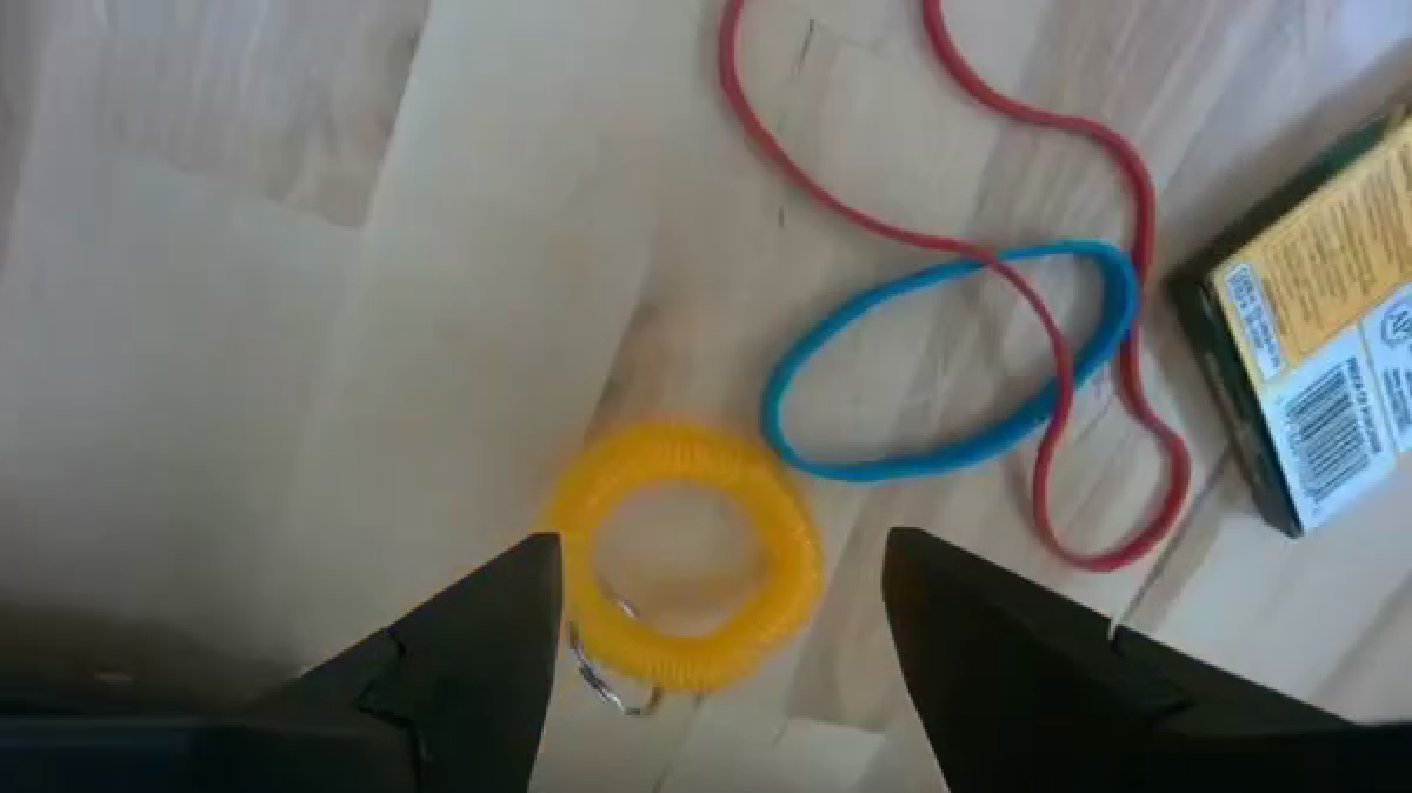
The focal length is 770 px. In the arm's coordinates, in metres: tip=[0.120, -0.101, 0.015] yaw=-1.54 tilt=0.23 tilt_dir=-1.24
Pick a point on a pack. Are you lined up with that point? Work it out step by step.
Pack: at (1319, 318)
Going straight down, the gripper lands at: (686, 493)
Gap right in the image ≈ 0.119 m
Gap up in the image ≈ 0.029 m
Image right, in the arm's axes = (cos(yaw), sin(yaw)) = (cos(-1.54), sin(-1.54)) = (0.031, -1.000)
Image up, in the arm's axes = (-sin(yaw), cos(yaw)) = (1.000, 0.031)
Move = gap right × image right + gap up × image up = 0.119 × (0.031, -1.000) + 0.029 × (1.000, 0.031) = (0.033, -0.118) m
New position = tip + move = (0.120, -0.101) + (0.033, -0.118) = (0.153, -0.219) m
Distance to move = √(0.033² + (-0.118)²) = 0.123 m
Lined up (within 0.02 m)? 0.123 ≥ 0.02, so no
